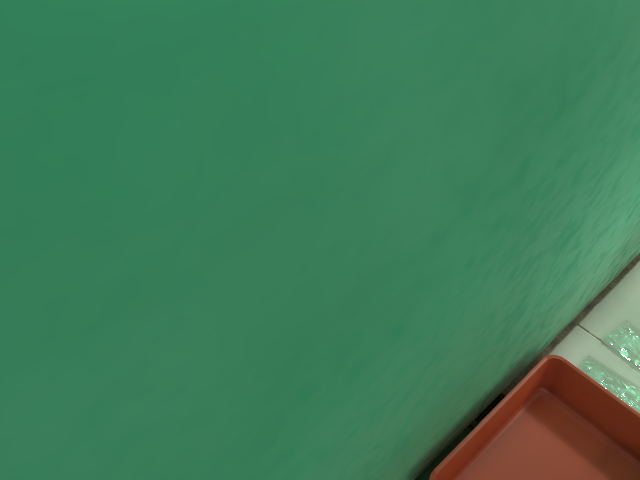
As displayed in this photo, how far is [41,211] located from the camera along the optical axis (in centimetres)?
15.6

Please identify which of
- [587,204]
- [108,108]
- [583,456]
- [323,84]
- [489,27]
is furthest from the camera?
[583,456]

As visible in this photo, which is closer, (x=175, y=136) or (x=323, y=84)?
(x=175, y=136)

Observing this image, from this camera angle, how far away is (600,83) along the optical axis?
0.417 meters

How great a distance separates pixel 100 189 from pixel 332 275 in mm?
148

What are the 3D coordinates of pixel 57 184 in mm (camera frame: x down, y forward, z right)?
(-14, 154, -67)

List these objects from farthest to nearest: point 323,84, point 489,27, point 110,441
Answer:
point 489,27 > point 110,441 > point 323,84

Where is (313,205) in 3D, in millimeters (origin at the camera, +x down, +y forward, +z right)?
(-14, 246, -3)

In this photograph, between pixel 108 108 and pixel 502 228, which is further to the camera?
pixel 502 228

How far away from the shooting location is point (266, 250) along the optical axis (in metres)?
0.240

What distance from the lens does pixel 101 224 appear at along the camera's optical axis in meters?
0.172

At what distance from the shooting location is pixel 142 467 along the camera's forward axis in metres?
0.269

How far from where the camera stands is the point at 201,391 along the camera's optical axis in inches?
10.55

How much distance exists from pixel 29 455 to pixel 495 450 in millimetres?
770

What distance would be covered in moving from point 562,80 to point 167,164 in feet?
0.906

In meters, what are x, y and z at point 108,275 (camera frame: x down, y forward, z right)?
(0.011, 0.186, -0.065)

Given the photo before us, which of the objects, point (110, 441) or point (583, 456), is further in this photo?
point (583, 456)

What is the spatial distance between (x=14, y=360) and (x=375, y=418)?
36.6 cm

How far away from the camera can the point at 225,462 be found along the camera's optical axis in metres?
0.332

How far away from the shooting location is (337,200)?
10.13 inches

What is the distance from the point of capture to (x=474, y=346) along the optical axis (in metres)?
0.610

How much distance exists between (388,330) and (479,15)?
212 mm

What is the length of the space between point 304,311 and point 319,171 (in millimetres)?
86
